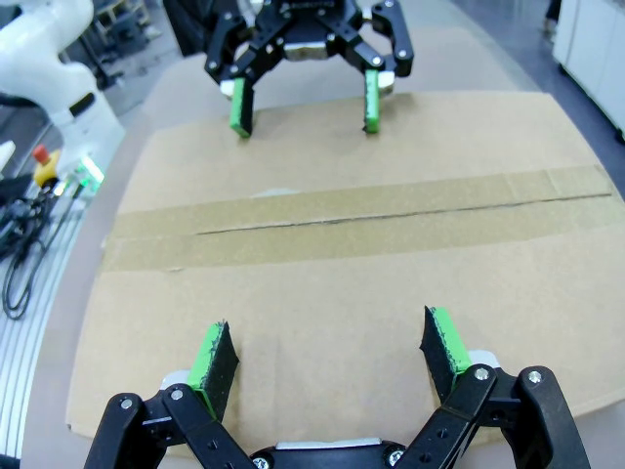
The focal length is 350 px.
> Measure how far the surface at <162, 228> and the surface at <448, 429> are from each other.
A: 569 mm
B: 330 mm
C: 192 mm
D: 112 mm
C
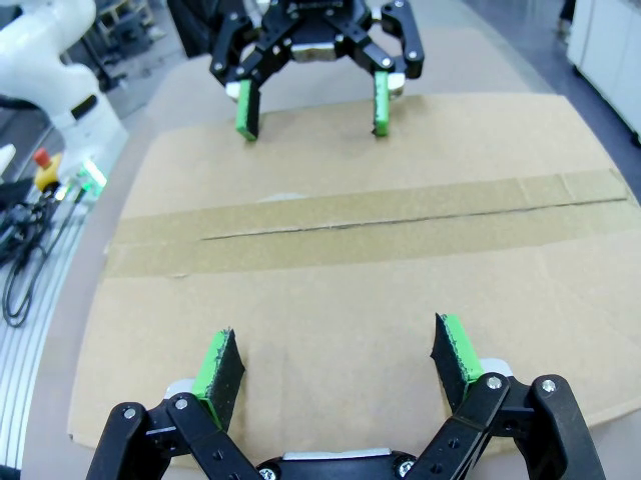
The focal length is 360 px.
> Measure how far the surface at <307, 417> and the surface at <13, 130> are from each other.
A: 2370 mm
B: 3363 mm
B
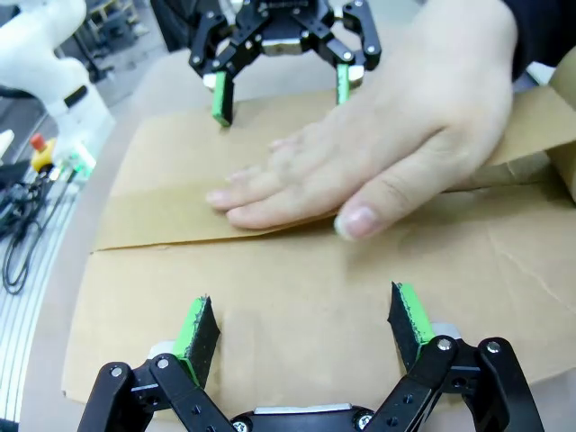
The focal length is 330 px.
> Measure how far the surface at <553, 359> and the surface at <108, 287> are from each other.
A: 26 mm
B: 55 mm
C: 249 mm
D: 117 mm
C
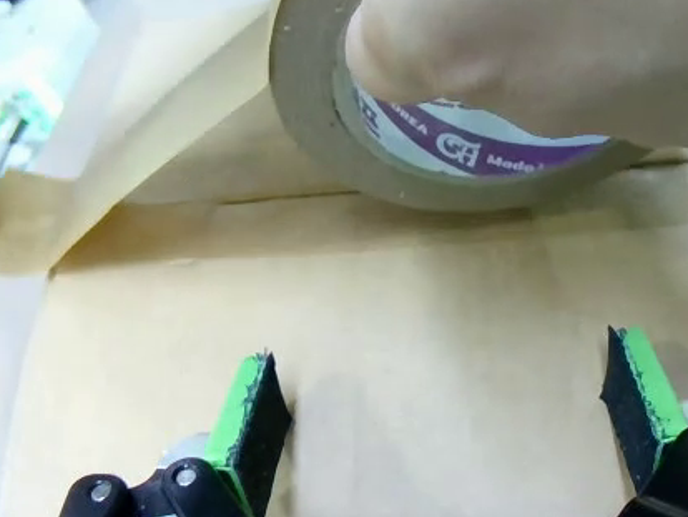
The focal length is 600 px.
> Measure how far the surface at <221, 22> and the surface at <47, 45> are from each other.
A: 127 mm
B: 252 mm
B
